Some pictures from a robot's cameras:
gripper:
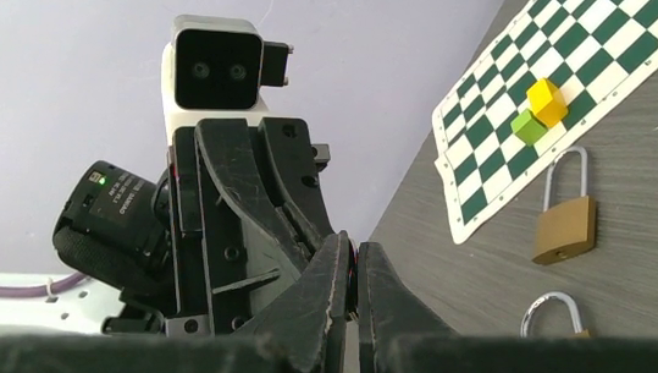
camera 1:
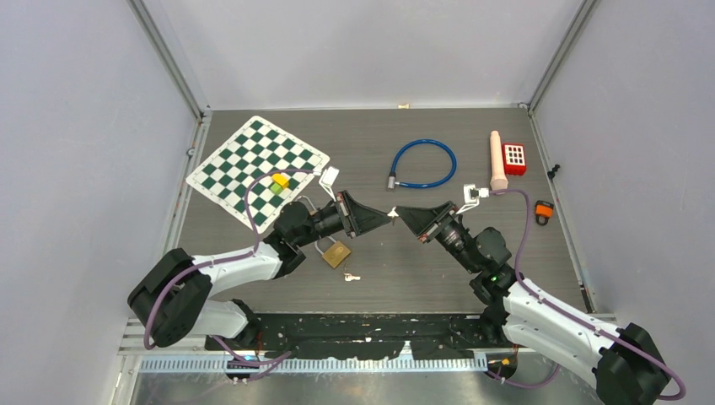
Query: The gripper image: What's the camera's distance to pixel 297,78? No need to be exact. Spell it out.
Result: Eight hundred twelve millimetres.
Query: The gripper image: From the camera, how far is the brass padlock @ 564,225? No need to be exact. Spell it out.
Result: Four hundred sixteen millimetres.
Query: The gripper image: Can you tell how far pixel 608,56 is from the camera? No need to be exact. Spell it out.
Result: Five hundred five millimetres.
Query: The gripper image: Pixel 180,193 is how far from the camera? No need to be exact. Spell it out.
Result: Two hundred thirty-eight millimetres.
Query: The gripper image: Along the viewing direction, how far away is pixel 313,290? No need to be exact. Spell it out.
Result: One hundred four millimetres.
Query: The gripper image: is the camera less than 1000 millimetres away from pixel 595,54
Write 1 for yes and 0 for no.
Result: 1
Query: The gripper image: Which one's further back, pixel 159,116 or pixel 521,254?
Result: Pixel 159,116.
